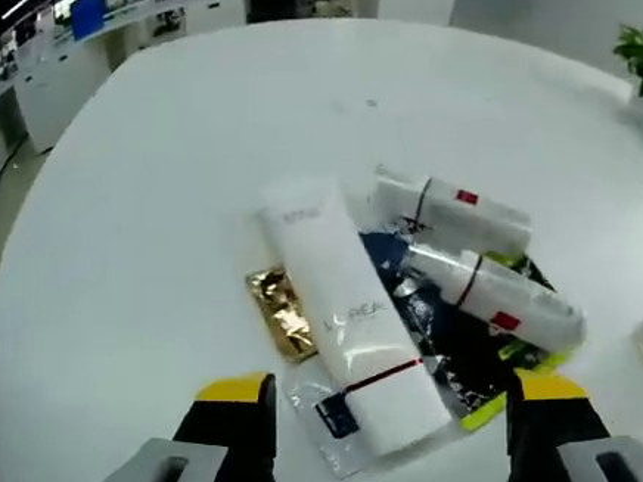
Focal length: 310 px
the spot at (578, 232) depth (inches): 8
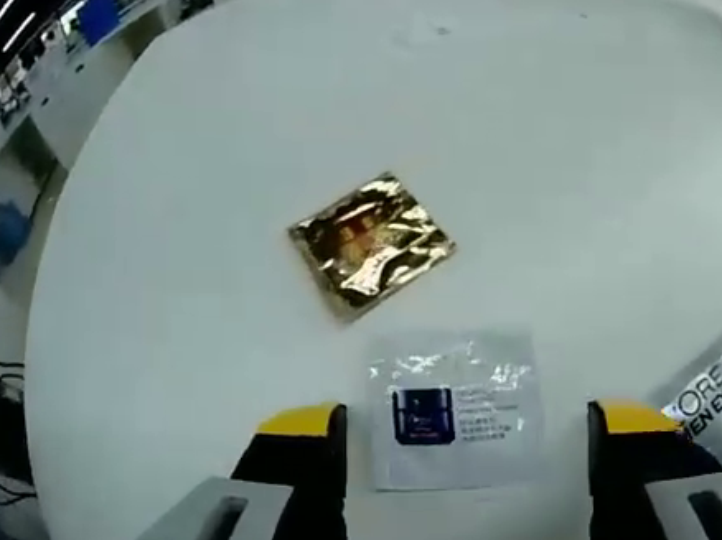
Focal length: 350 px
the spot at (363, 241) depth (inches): 7
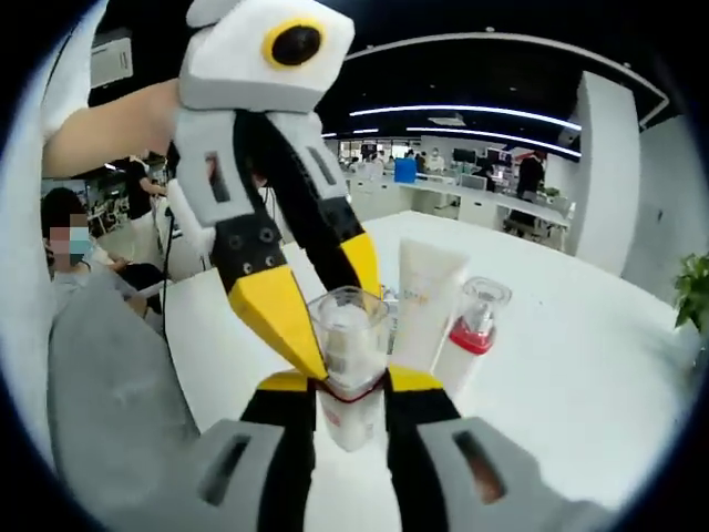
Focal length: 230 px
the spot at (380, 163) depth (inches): 122
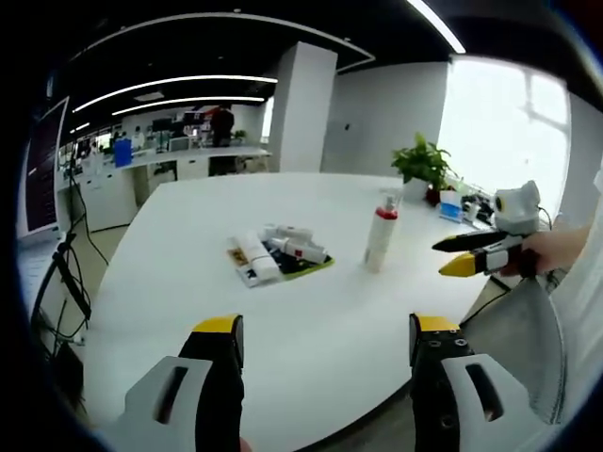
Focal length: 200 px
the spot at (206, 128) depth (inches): 135
